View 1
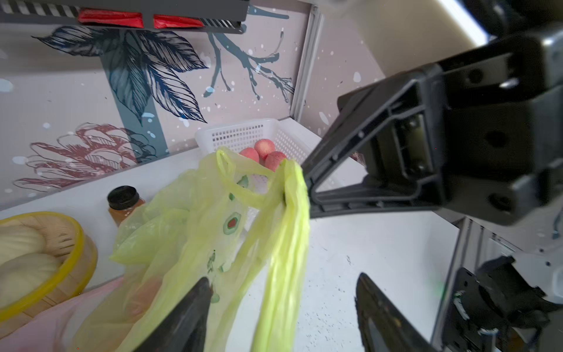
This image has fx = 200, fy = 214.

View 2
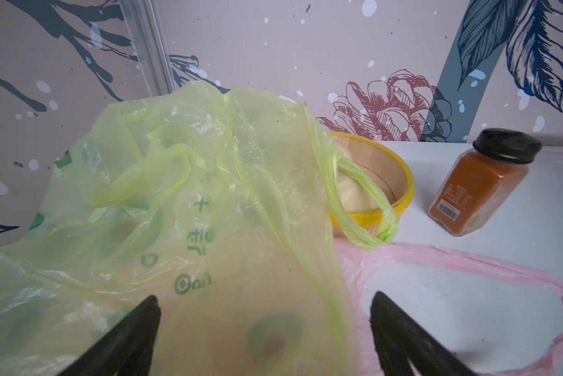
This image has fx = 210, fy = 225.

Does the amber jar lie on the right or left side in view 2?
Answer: Right
